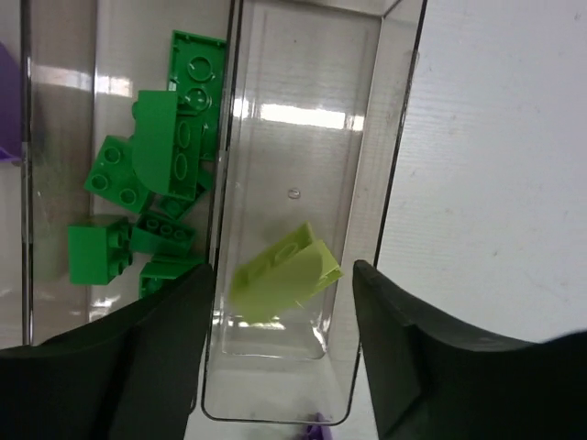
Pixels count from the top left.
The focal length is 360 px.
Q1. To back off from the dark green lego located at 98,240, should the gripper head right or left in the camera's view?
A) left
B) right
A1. B

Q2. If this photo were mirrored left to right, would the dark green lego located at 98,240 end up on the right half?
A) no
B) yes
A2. B

